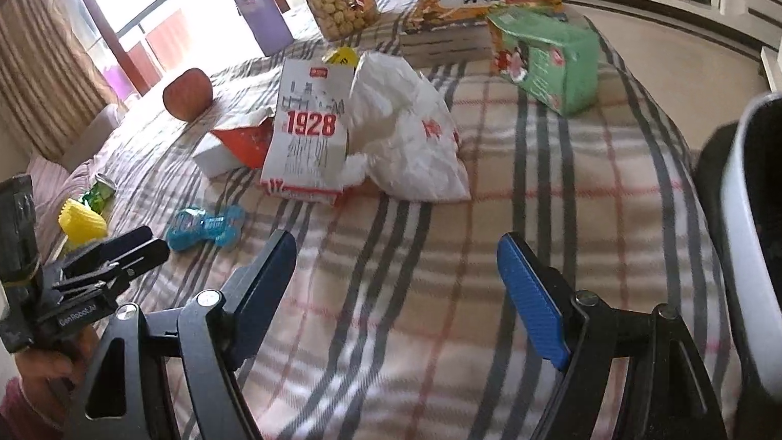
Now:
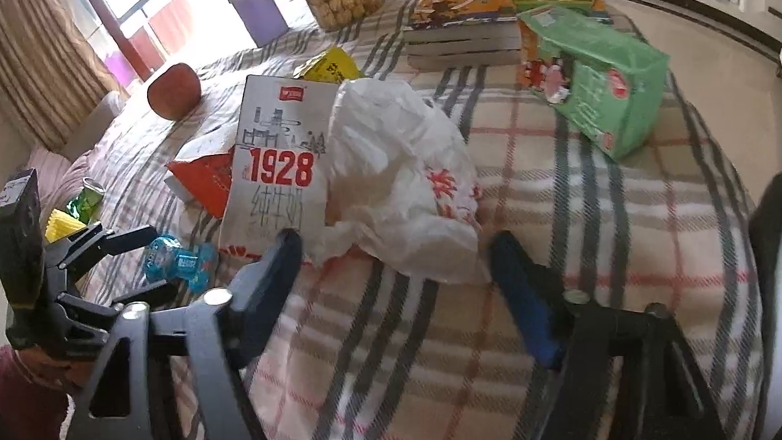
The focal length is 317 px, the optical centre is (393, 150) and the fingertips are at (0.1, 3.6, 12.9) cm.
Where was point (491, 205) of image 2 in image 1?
[469, 149]
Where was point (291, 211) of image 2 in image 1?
[319, 153]
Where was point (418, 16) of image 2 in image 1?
[411, 23]
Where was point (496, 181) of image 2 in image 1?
[472, 133]
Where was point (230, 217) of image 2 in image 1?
[270, 160]
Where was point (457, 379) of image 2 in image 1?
[450, 278]
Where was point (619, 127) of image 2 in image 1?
[561, 89]
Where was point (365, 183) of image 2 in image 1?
[376, 126]
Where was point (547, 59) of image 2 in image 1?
[510, 49]
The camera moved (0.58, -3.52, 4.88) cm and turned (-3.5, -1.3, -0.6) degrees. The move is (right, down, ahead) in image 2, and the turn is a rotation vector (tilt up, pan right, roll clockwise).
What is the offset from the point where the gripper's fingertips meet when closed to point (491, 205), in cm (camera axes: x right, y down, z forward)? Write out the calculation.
In image 1: (469, 149)
Lens distortion: small
Corrected for the turn = (469, 149) rotated by (3.5, 1.3, 0.6) degrees = (477, 130)
Shift in y = 130 − 205 = -75 px
Pixels from centre = 130 − 150 = -20 px
Depth = (focal length × move down − pixels from centre × move ahead) ÷ shift = (317 × (-3.52) − (-20) × 4.88) ÷ (-75) = (-1115.84 − (-97.6)) ÷ (-75) = -1018.24 ÷ (-75) = 13.6 cm
Right of the camera ≈ 4.4 cm
Down from the camera ≈ 2.5 cm
From the fingertips = (right, down, depth) − fingertips = (4.4, 2.5, 13.6) − (0.1, 3.6, 12.9) = (4.3, -1.1, 0.7) cm
Would closing now pinch that exact spot? maybe
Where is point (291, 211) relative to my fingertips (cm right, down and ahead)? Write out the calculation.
In image 1: (319, 153)
Lens distortion: small
Corrected for the turn = (319, 153) rotated by (3.5, 1.3, 0.6) degrees = (327, 133)
Shift in y = 133 − 211 = -78 px
Pixels from centre = 133 − 150 = -17 px
Depth = (focal length × move down − pixels from centre × move ahead) ÷ shift = (317 × (-3.52) − (-17) × 4.88) ÷ (-78) = (-1115.84 − (-82.96)) ÷ (-78) = -1032.88 ÷ (-78) = 13.2 cm
Right of the camera ≈ -4.5 cm
Down from the camera ≈ 2.7 cm
From the fingertips = (right, down, depth) − fingertips = (-4.5, 2.7, 13.2) − (0.1, 3.6, 12.9) = (-4.6, -0.9, 0.3) cm
Would closing now pinch that exact spot? maybe
